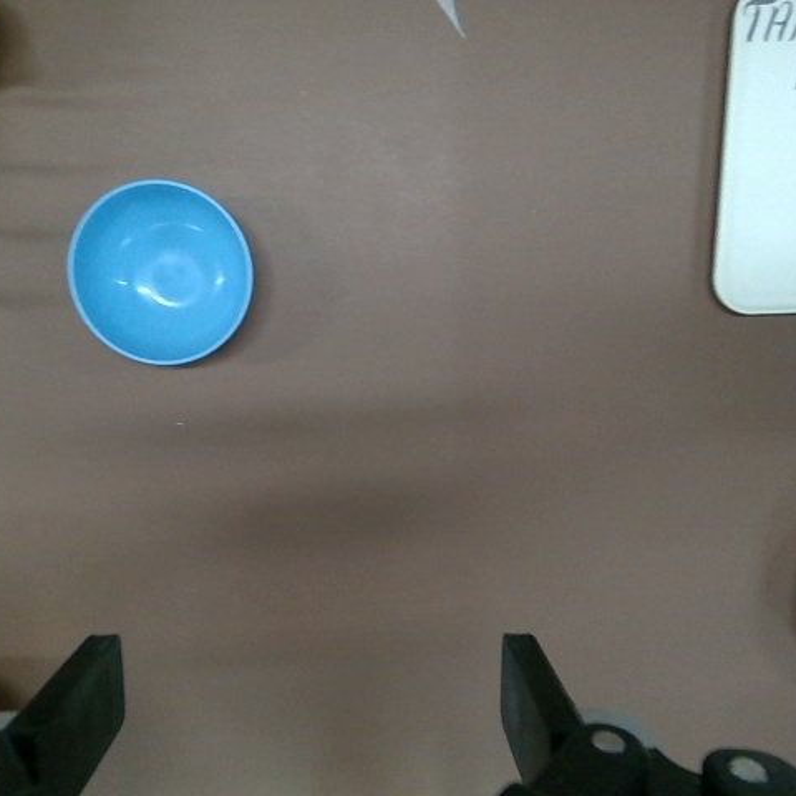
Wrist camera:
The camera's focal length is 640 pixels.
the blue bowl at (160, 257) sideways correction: 6 inches left
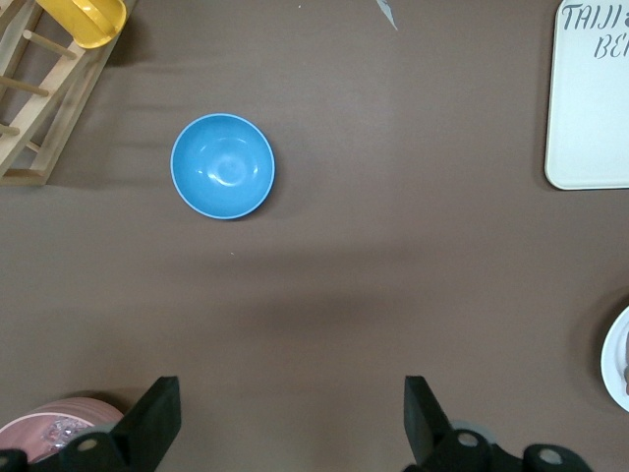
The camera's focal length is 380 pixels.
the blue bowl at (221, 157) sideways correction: 5 inches left
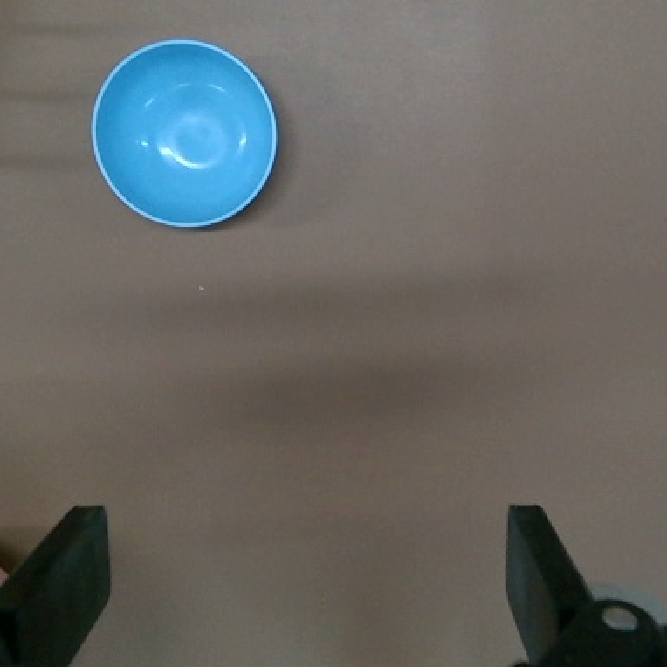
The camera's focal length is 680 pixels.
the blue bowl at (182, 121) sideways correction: 5 inches left
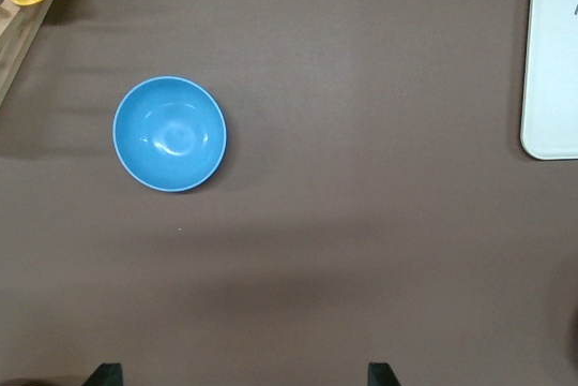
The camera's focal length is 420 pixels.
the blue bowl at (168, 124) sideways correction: 5 inches left
